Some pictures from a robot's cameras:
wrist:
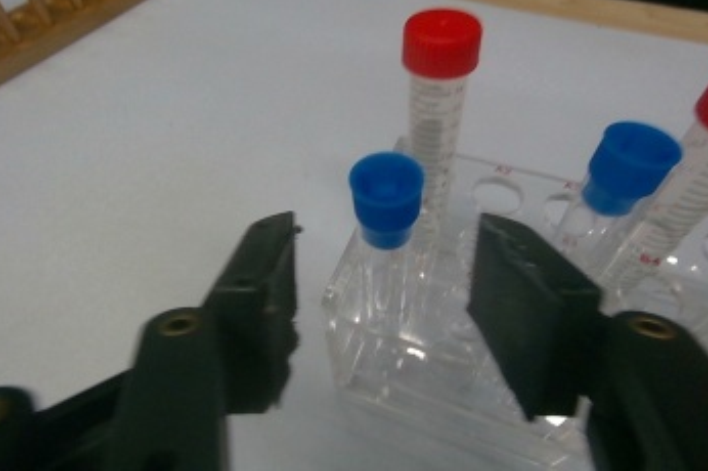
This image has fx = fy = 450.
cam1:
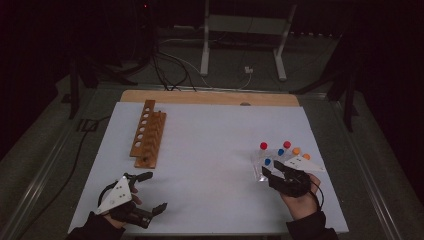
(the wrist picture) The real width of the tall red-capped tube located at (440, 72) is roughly 1.9 centimeters.
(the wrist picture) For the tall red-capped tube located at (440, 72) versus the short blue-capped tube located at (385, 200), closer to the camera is the short blue-capped tube.
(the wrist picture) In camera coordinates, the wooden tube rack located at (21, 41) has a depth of 34.7 centimeters.
